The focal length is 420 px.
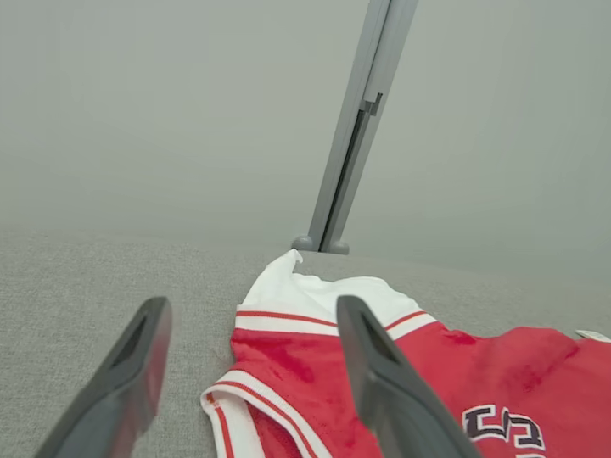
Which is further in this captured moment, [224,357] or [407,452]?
[224,357]

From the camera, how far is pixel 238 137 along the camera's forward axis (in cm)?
69.6

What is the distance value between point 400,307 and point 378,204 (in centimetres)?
48.9

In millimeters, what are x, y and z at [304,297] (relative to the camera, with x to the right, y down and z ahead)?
(-1, 50, 298)

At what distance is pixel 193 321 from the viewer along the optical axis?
281 millimetres

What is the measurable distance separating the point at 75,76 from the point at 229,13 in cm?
24.5

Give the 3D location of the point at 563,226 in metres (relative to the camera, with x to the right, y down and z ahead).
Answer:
(0.524, -0.003, 0.898)

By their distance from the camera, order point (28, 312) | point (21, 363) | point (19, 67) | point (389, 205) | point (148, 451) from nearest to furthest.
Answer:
point (148, 451), point (21, 363), point (28, 312), point (19, 67), point (389, 205)

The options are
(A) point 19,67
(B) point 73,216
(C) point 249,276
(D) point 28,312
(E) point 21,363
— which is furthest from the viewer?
(B) point 73,216

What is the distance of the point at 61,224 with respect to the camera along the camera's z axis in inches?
26.99

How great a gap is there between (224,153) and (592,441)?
1.980ft

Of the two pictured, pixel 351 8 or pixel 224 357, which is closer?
pixel 224 357

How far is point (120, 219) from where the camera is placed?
708 millimetres

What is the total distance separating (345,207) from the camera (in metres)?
0.79

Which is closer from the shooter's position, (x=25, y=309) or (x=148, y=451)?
(x=148, y=451)

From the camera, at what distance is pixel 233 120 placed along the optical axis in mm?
684

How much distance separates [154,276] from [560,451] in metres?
0.30

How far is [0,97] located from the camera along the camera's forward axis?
593 millimetres

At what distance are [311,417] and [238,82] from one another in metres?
0.57

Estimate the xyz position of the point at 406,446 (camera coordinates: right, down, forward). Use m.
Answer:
(0.017, 0.036, 0.067)

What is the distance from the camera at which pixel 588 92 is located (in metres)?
0.79

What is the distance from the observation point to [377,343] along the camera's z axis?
89 mm

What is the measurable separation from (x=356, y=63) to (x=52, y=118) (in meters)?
0.48
